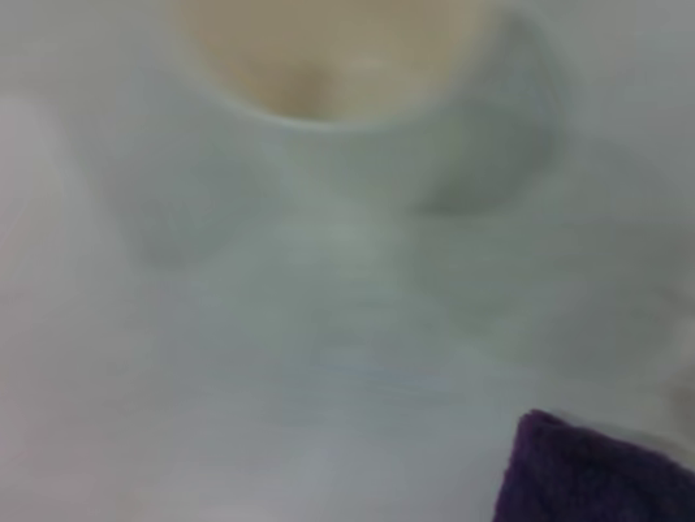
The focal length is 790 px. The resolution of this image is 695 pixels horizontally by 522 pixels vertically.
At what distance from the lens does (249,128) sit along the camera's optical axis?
256 millimetres

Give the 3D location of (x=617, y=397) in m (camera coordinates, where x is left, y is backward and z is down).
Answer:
(-0.076, -0.221, 0.039)

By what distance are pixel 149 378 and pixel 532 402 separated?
11.3cm

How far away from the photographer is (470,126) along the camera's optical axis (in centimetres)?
24.8

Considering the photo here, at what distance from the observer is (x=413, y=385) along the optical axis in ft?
0.746

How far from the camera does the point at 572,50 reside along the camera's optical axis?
0.828 feet

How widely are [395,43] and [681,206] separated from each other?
103 millimetres

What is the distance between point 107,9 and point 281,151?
0.081m

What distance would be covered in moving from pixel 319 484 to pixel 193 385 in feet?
0.156

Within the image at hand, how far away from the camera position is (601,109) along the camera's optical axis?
0.246 meters

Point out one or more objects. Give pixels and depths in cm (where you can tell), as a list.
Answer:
- rag (613,507)
- cup (328,39): 26.1 cm

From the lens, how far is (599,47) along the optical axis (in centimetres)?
25.2

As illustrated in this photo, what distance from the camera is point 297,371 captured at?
23.3 cm

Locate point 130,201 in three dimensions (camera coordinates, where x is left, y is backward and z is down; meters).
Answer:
(0.069, -0.253, -0.019)

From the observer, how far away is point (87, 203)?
255 mm
